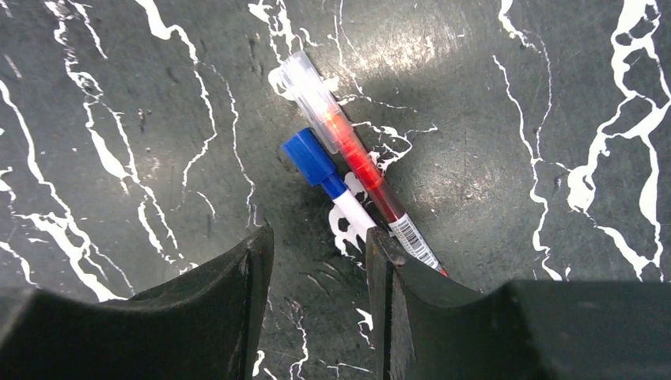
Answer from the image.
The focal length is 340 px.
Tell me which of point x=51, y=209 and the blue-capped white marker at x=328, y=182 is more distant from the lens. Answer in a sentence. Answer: Of the two, point x=51, y=209 and the blue-capped white marker at x=328, y=182, the farther is point x=51, y=209.
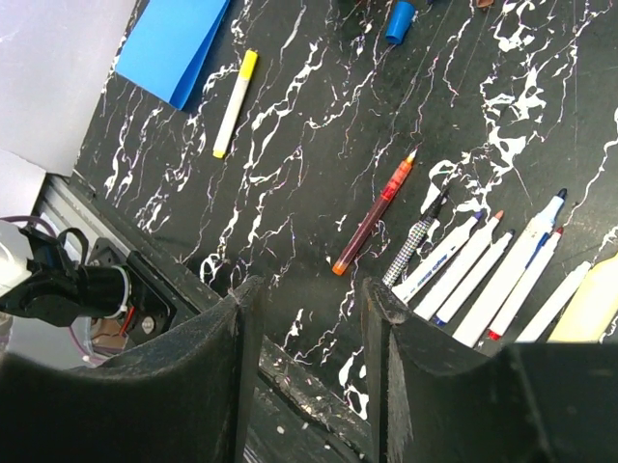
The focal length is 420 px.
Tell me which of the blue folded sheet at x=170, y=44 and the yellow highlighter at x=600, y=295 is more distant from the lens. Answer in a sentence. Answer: Of the two, the blue folded sheet at x=170, y=44 and the yellow highlighter at x=600, y=295, the farther is the blue folded sheet.
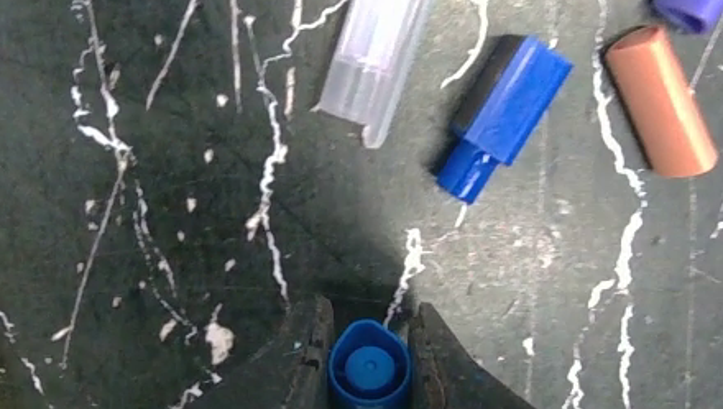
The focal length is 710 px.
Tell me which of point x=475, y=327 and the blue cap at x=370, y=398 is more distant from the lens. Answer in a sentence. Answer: Of the two, point x=475, y=327 and the blue cap at x=370, y=398, the farther is point x=475, y=327.
